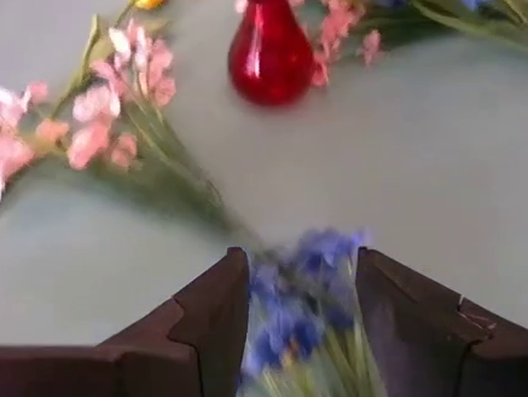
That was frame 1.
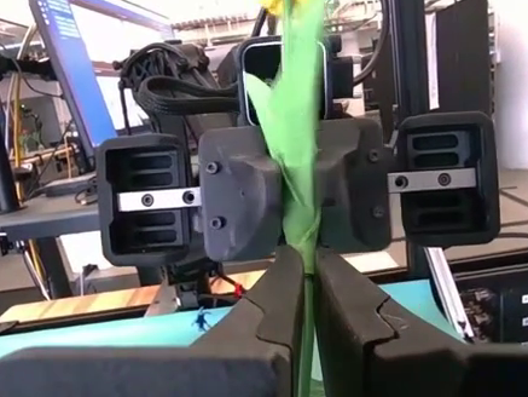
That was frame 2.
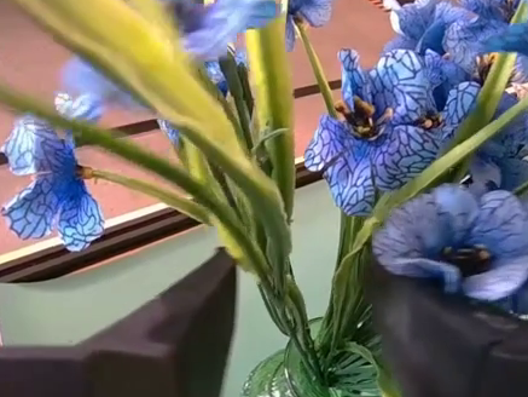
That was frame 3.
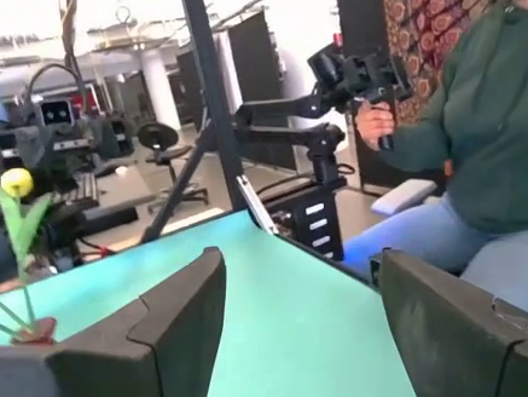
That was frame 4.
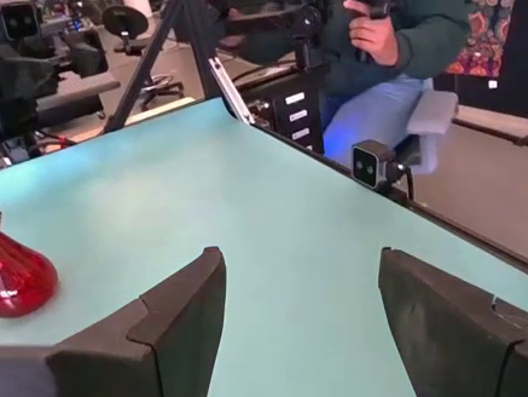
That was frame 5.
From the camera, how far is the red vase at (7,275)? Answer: 0.370 meters
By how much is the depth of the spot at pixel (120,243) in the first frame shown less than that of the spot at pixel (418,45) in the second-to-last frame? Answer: 2.080 meters
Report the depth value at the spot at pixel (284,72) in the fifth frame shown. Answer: 0.890 meters
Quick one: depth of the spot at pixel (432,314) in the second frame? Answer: 0.548 meters
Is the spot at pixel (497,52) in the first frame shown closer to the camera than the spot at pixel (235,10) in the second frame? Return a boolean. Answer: true
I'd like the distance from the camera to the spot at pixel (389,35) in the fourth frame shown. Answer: 2.536 meters
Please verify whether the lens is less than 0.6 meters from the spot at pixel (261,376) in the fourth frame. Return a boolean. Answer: true
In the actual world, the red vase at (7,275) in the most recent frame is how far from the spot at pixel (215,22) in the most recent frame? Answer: 0.548 meters
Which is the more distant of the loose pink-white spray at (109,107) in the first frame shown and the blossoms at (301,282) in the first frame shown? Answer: the loose pink-white spray
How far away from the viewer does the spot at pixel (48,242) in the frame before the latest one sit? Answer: 0.694 meters
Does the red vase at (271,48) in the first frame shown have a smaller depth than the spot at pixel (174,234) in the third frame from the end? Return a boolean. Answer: true
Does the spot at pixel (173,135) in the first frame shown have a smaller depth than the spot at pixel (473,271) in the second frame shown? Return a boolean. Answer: true
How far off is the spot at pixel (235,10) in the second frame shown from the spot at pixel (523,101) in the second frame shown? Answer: 3.240 meters
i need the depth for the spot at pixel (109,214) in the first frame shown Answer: 0.284 meters
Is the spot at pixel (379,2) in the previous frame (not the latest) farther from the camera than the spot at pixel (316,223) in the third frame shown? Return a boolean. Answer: true
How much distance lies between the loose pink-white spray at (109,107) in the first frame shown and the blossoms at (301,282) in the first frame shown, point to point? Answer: 0.202 meters
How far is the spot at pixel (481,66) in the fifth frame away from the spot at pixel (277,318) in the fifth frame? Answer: 2.334 meters
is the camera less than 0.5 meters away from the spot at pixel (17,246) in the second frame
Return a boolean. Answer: false
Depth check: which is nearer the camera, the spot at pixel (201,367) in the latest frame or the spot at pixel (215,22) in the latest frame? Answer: the spot at pixel (201,367) in the latest frame
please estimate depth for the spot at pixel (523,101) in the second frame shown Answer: 3.628 meters
